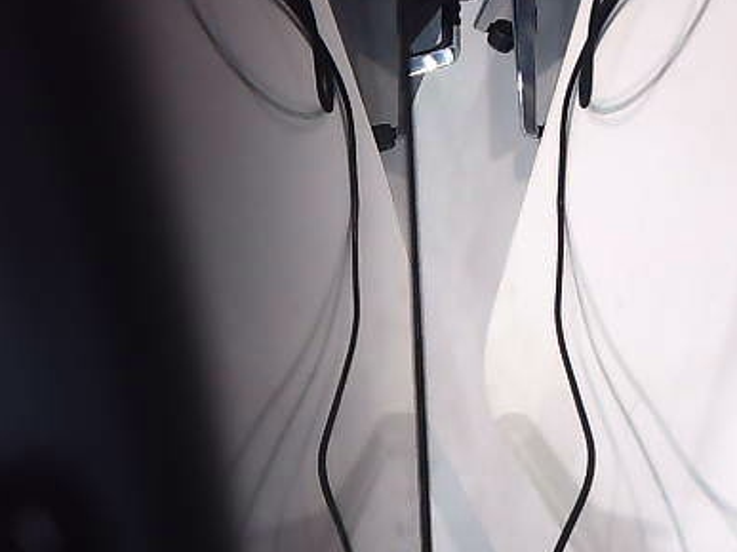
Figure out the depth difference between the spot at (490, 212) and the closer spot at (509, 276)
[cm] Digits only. 169
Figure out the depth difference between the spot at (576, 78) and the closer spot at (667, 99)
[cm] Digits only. 8
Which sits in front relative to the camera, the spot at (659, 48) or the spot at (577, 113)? spot at (659, 48)
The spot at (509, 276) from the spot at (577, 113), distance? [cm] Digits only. 11
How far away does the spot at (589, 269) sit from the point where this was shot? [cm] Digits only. 43
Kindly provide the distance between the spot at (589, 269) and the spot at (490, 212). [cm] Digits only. 179
